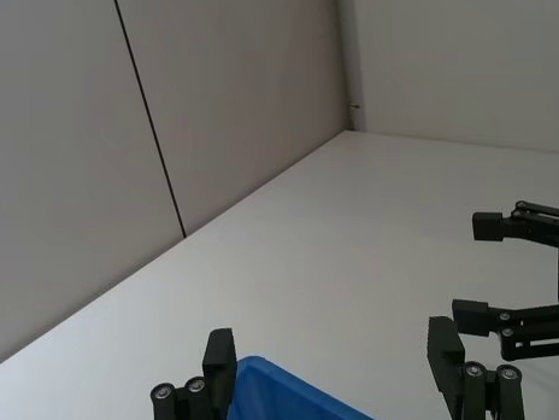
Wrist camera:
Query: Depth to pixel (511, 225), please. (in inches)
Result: 11.3 in
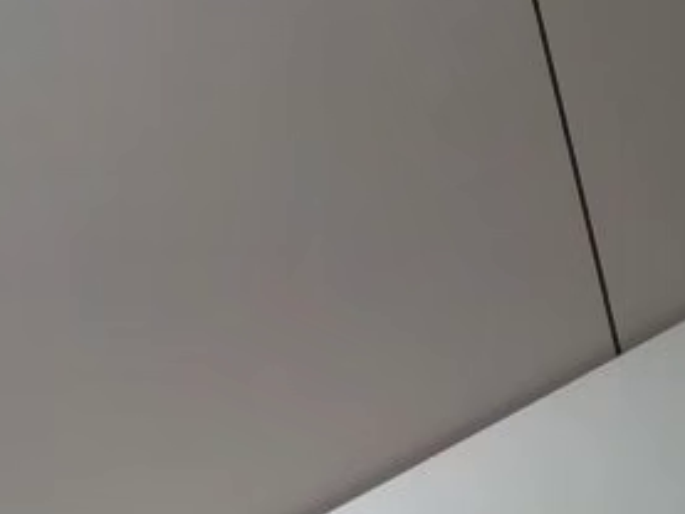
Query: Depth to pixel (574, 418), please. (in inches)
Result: 23.2 in
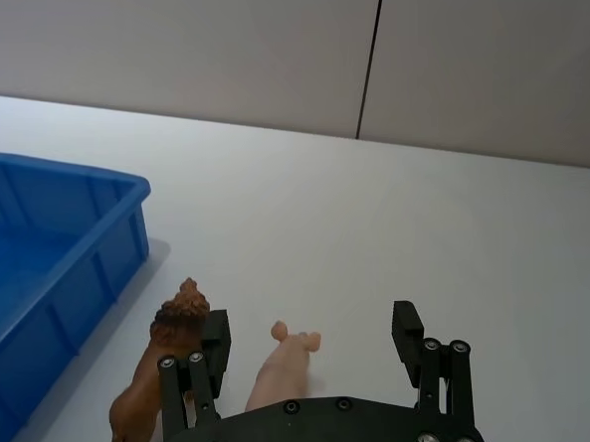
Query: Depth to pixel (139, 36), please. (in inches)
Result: 20.5 in
